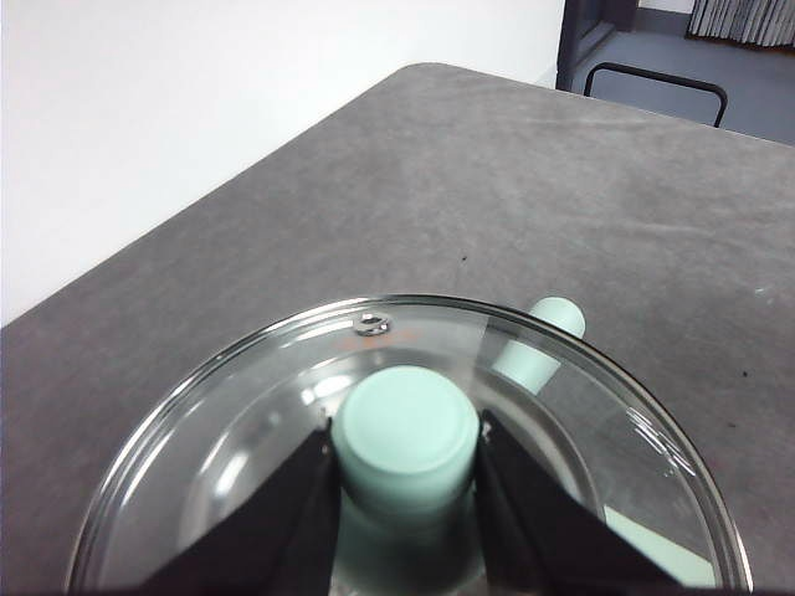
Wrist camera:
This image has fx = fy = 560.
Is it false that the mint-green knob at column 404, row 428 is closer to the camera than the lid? no
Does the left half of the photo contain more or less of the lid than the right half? more
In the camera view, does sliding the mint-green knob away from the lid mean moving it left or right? right
